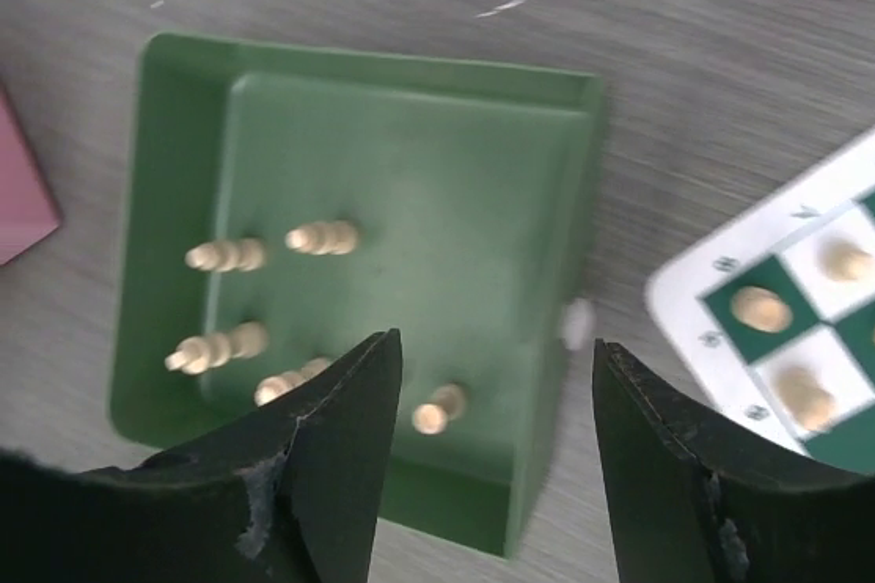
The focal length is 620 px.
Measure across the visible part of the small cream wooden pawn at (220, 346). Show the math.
True size ≈ 5.3 cm
Edges: (165, 365), (265, 332)
Apparent size = √((265 − 165)² + (365 − 332)²) = 105 px
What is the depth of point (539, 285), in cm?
28.1
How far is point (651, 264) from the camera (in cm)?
27.0
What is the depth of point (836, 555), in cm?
4.7
